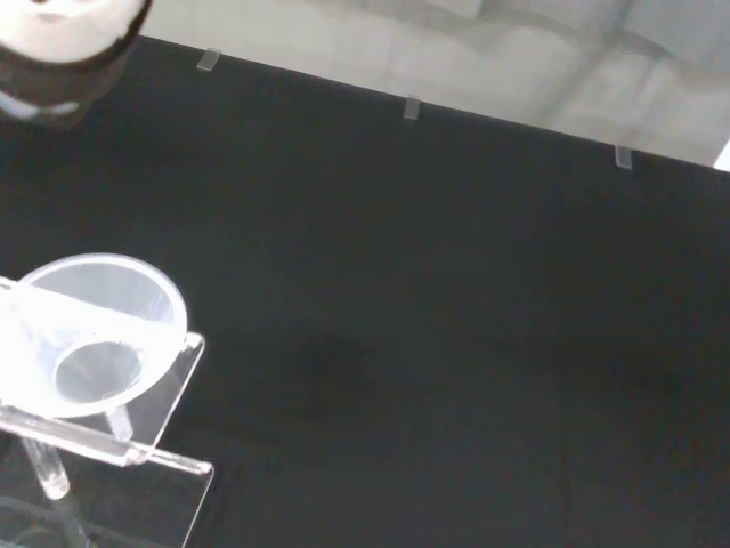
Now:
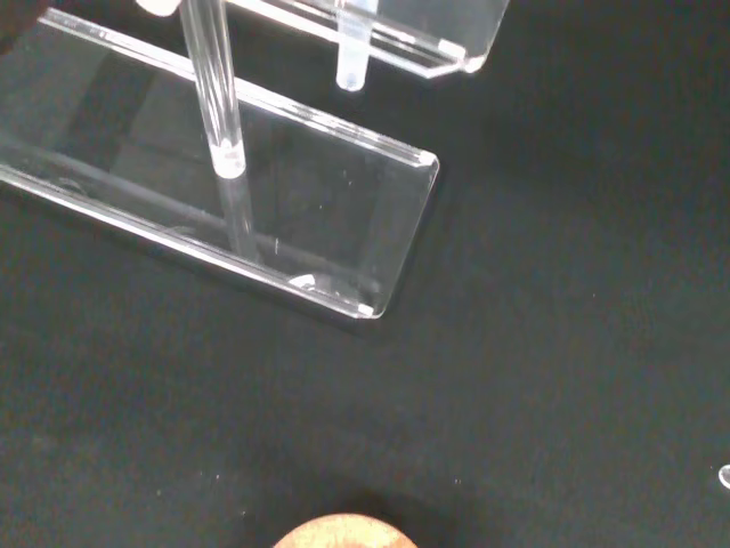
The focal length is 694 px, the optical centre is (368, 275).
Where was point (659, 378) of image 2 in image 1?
out of view
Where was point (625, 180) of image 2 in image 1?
[350, 464]
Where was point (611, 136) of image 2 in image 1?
[341, 433]
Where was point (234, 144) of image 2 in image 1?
[58, 475]
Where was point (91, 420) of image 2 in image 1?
out of view
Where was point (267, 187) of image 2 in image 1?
[87, 502]
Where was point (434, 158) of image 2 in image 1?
[210, 467]
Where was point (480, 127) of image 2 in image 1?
[248, 437]
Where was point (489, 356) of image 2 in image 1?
out of view
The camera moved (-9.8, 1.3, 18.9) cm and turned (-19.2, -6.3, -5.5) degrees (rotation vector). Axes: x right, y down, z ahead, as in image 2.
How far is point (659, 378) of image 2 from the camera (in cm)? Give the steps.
Same point in image 1: out of view, so can't triangulate
Depth by eye ≈ 34.6 cm
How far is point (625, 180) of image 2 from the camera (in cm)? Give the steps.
Same point in image 1: (350, 464)
Lens distortion: small
With the camera's turn undone = (350, 464) rotated by (19.2, 6.3, 5.5) degrees = (420, 228)
Parallax in x = 420 - 625 = -205 px
Pixels from centre = 420 - 368 = 52 px
Depth = (focal length * move right - pixels from centre * move ahead) / parallax = (694 * (-9.8) - 52 * 18.9) / (-205) = (-6801.2 - 982.8) / (-205) = -7784 / (-205) = 38.0 cm
